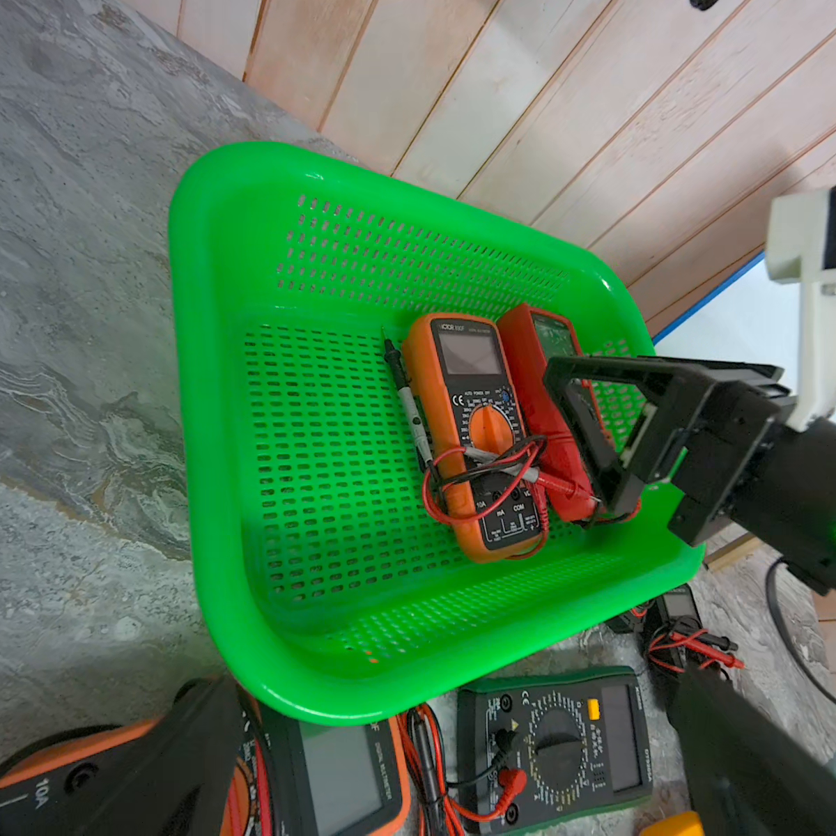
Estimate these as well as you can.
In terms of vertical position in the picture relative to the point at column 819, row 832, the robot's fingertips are further up.
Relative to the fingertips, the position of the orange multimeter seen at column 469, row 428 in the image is higher.
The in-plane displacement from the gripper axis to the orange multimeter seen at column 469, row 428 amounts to 0.008 m right and 0.059 m down.
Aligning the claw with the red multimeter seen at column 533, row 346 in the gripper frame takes 0.060 m right and 0.028 m down.
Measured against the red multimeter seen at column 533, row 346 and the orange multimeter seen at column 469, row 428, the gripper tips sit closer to the orange multimeter.
